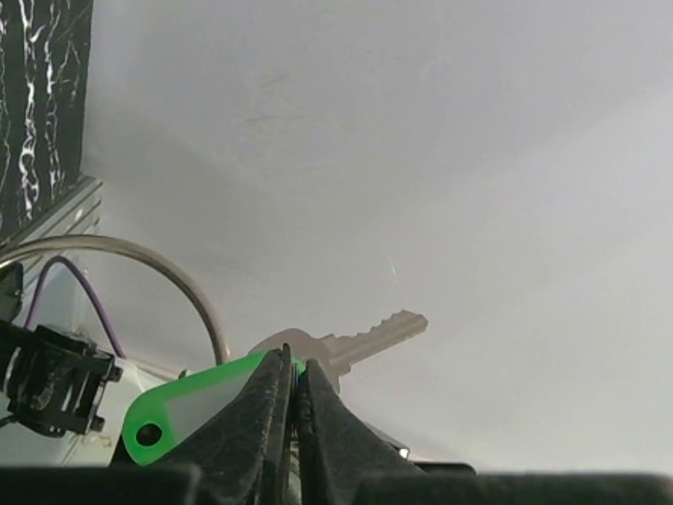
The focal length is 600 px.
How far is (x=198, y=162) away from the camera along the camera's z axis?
2.324ft

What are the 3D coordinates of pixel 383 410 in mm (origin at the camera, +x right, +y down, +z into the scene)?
(69, 237, 882)

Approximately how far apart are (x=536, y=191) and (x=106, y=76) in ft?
1.619

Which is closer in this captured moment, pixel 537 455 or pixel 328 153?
pixel 328 153

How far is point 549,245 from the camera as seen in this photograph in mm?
711

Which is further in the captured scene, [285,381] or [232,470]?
[285,381]

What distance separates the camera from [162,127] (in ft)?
2.266

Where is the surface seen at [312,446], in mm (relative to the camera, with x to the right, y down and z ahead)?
(-4, 29, 86)

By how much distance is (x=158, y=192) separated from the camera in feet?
2.414

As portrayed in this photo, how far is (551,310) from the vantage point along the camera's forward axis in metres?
0.756

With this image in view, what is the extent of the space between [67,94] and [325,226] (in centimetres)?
32.2

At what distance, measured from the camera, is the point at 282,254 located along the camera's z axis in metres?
0.762

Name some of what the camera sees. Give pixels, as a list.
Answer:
- green key (183, 412)

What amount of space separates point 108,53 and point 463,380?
61.2 centimetres

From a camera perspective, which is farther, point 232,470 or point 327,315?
point 327,315

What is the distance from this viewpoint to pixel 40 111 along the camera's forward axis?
55.1 cm

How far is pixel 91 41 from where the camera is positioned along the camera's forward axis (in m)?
0.620

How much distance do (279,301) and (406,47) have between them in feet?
1.185
